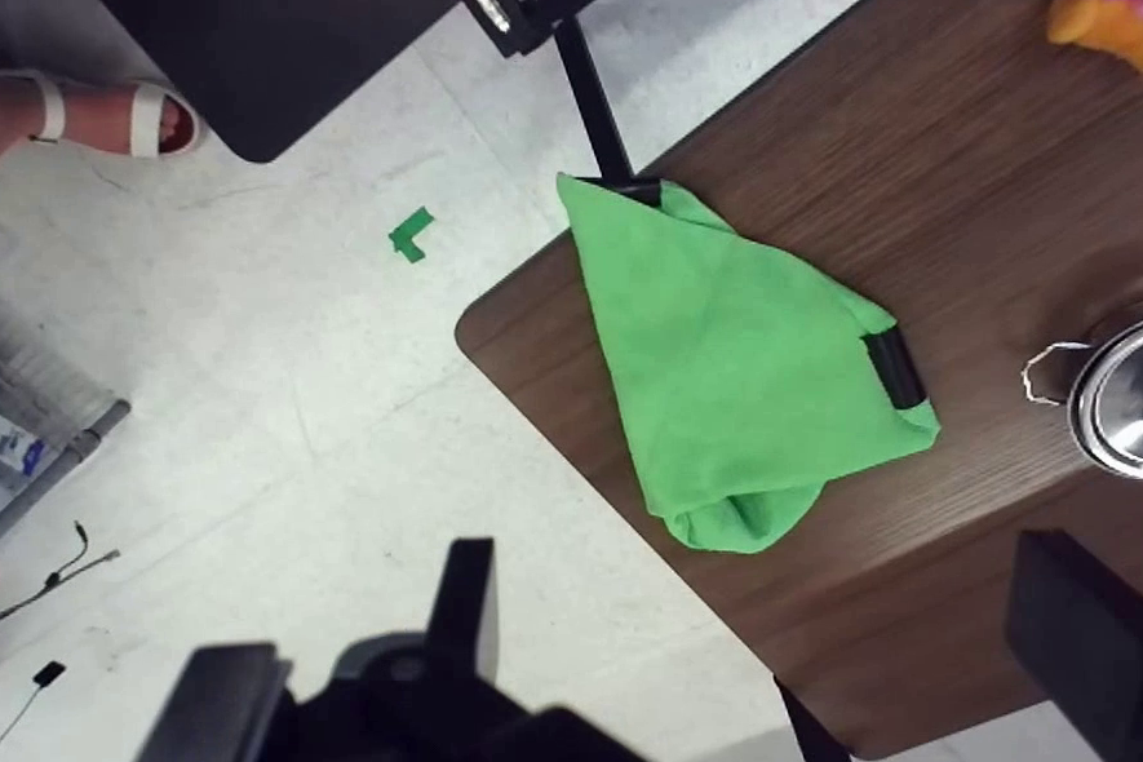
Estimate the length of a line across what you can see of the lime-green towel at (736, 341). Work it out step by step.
Real size ≈ 15.1 cm
Opposite edges: (609, 378), (874, 302)
Size in the image = √((874 − 609)² + (378 − 302)²) = 276 px
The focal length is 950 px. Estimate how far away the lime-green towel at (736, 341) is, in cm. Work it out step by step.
Depth = focal length × real size ÷ size in the image = 950 × 15.1 ÷ 276 = 52.0 cm
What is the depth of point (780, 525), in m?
0.576
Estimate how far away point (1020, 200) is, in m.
0.461
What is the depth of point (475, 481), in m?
1.595
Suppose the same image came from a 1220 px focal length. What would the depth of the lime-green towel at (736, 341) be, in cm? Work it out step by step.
Depth = focal length × real size ÷ size in the image = 1220 × 15.1 ÷ 276 = 66.7 cm
